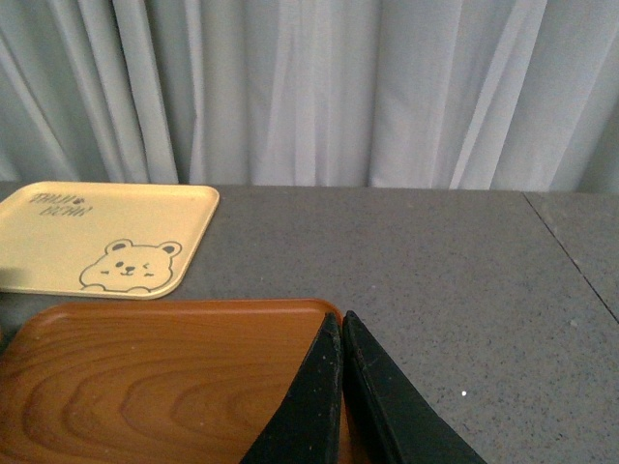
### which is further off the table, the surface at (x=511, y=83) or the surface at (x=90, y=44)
It's the surface at (x=90, y=44).

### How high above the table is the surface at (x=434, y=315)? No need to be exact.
Its height is 0 cm.

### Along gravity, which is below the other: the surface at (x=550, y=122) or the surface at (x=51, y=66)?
It's the surface at (x=550, y=122).

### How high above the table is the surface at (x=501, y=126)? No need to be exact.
It's 11 cm up.

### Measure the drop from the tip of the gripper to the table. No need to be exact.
I'd estimate 22 cm.

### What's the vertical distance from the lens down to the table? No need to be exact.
It's 30 cm up.

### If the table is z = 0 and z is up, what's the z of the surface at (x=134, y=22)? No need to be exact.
It's 23 cm up.

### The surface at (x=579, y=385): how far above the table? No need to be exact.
Its height is 0 cm.

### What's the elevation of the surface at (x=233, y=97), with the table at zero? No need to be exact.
Its height is 13 cm.

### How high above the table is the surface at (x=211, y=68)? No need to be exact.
Its height is 18 cm.

